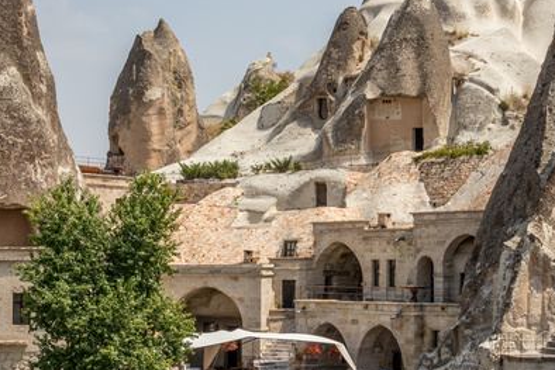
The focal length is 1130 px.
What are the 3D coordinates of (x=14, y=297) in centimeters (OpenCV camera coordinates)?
(-916, 394, 3997)

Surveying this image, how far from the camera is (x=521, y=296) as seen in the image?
106ft

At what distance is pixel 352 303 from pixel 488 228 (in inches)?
261

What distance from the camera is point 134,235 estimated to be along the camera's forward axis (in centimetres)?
3321

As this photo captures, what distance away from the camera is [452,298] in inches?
1596

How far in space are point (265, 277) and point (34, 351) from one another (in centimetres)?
907

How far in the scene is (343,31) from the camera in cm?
5927

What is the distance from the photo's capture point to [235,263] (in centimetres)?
4457

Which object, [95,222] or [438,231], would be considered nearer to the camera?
[95,222]

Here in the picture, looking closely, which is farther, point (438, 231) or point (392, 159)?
point (392, 159)

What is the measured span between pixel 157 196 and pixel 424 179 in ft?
53.7

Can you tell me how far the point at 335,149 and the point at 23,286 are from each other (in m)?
18.3

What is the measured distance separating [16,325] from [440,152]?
1887 cm

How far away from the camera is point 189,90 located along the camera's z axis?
67.2 m

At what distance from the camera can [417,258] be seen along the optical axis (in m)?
41.5

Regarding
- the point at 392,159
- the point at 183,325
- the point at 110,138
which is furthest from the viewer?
the point at 110,138

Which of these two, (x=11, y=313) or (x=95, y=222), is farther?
(x=11, y=313)

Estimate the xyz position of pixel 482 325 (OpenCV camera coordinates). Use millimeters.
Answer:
(6106, 4198, 33451)

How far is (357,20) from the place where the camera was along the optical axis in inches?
2346

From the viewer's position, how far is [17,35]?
4580cm

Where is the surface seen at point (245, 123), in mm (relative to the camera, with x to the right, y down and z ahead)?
(-1753, -3443, 63238)

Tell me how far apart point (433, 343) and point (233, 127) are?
28.6 metres

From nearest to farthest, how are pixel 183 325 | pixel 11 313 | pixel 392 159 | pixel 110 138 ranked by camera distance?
pixel 183 325
pixel 11 313
pixel 392 159
pixel 110 138
